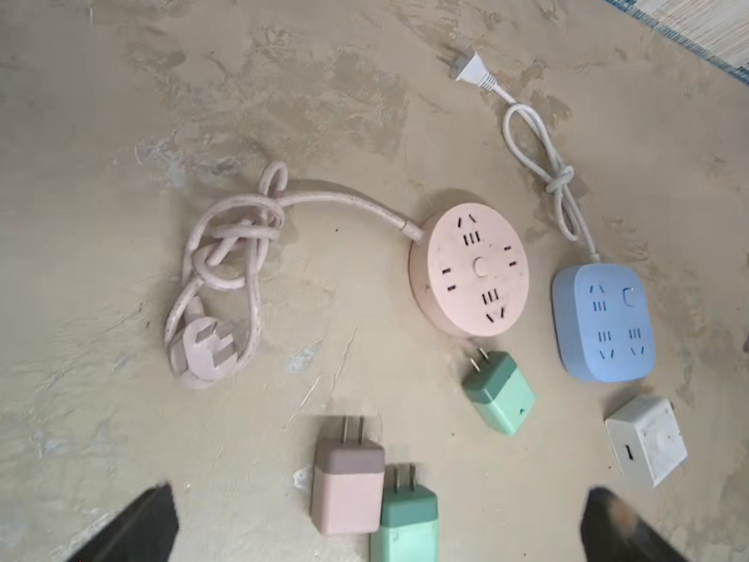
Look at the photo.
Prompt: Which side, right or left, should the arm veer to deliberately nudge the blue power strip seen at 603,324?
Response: Right.

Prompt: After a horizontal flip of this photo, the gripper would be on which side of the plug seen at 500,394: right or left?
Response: Right.

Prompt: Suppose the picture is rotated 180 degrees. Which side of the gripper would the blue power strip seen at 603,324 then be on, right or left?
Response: Left.

